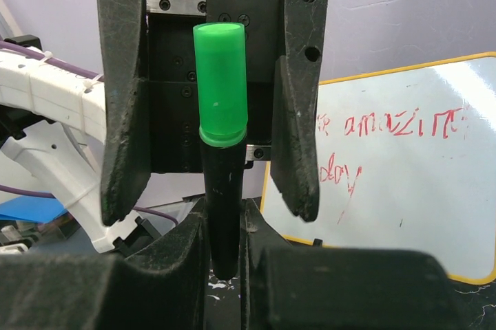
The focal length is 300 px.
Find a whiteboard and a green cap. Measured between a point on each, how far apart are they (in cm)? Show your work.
Whiteboard: pixel (412, 120), depth: about 40.7 cm
Green cap: pixel (218, 37), depth: about 7.6 cm
Gap in the image plane: about 24.2 cm
Depth gap = 40.7 - 7.6 = 33.1 cm
Total distance = sqrt(gap in the image plane^2 + depth gap^2) = sqrt(24.2^2 + 33.1^2) = 41.0 cm
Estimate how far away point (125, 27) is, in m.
0.131
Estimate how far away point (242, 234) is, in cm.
9.7
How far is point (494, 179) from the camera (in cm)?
33.6
